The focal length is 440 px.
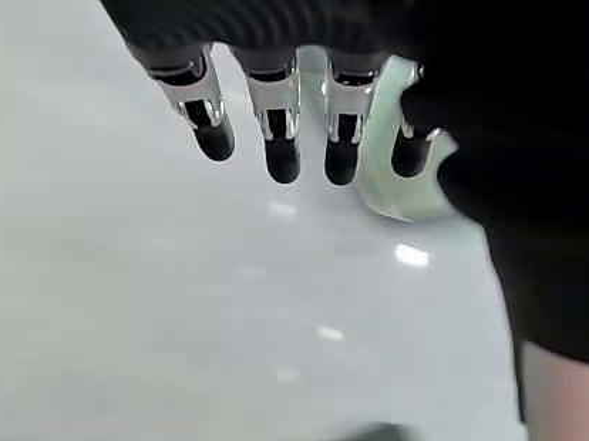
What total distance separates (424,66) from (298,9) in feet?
0.076

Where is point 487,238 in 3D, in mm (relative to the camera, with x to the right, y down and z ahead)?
(30, 3, 68)

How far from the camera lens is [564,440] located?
8.0cm

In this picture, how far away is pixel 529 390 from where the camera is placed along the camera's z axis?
8.0cm

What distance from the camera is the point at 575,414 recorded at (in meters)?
0.074

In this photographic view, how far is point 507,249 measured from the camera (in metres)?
0.065

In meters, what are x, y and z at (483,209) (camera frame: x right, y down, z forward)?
(0.028, -0.002, 0.064)

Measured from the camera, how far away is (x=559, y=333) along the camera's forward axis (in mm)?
67

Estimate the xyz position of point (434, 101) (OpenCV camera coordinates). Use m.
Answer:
(0.019, -0.016, 0.061)

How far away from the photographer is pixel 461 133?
6.1cm

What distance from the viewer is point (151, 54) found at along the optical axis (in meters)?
0.092

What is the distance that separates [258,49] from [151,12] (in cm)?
1.8

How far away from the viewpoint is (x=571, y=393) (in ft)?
0.238

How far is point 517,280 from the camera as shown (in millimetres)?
67
